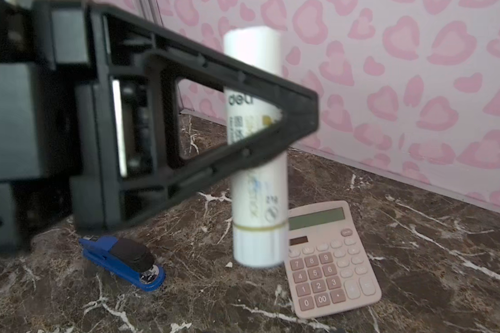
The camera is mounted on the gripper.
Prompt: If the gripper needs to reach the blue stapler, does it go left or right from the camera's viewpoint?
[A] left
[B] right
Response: [A]

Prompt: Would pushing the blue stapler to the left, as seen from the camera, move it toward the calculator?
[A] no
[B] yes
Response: [A]

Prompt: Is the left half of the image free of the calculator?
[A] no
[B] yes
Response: [B]

